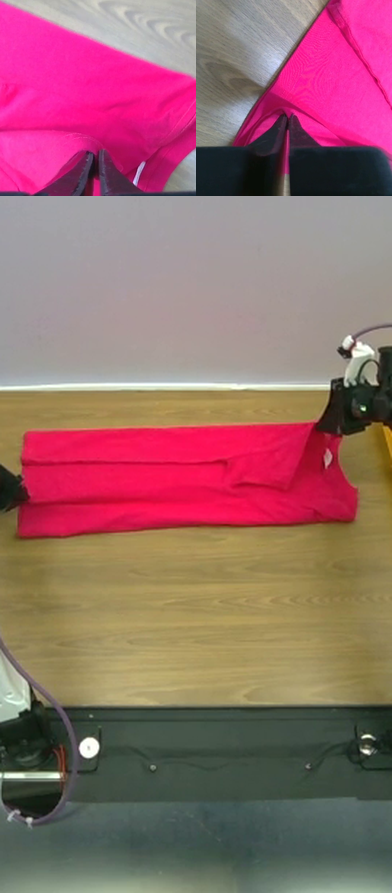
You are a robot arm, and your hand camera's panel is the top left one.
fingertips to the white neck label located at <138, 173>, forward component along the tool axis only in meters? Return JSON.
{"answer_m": 0.026}
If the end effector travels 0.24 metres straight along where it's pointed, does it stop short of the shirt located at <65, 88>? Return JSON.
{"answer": false}
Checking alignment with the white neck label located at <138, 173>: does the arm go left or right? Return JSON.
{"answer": "right"}
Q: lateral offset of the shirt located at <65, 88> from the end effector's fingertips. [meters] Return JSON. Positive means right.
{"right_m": -0.041}
